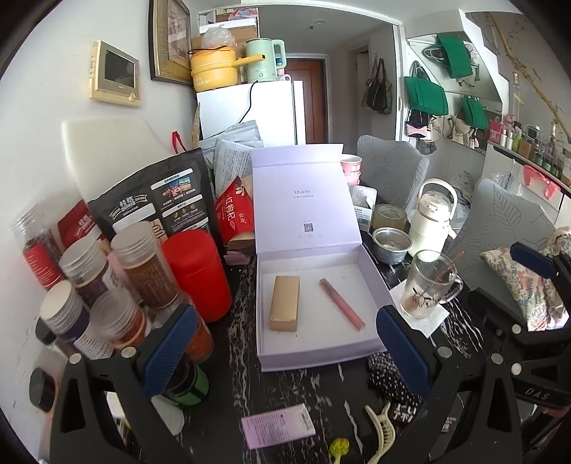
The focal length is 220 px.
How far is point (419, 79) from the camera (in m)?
1.212
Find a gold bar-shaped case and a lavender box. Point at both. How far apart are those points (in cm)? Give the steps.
Gold bar-shaped case: pixel (284, 303), depth ≈ 35.4 cm
Lavender box: pixel (314, 351), depth ≈ 26.6 cm
Offset across the image ≈ 6.0 cm
Depth offset = 35.4 - 26.6 = 8.8 cm
Straight-line distance = √(offset across the image² + depth offset²) = √(6.0² + 8.8²) = 10.7 cm
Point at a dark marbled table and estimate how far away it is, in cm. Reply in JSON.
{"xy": [242, 310], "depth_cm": 39.5}
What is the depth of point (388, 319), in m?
0.091
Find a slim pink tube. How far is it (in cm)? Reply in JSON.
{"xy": [342, 303], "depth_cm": 37.4}
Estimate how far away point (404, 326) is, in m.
0.081
